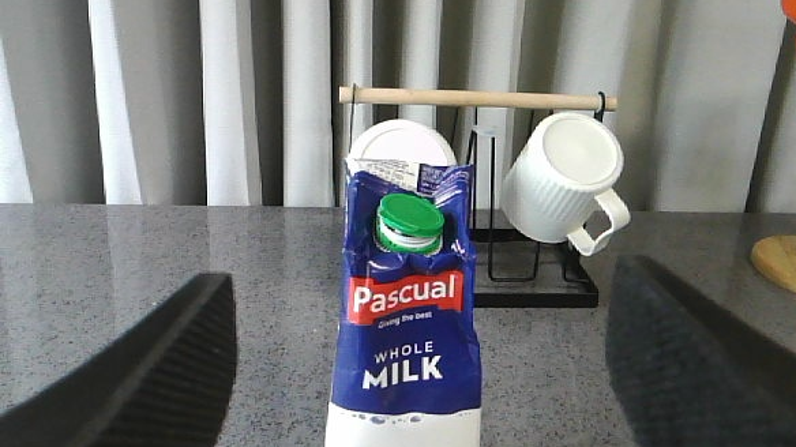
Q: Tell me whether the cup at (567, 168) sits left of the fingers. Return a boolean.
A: False
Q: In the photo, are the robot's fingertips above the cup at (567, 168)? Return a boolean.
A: False.
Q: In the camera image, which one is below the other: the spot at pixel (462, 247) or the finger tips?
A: The finger tips.
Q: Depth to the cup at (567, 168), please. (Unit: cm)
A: 53 centimeters.
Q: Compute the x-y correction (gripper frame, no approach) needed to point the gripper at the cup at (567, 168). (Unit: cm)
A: 11 centimeters right / 13 centimeters down.
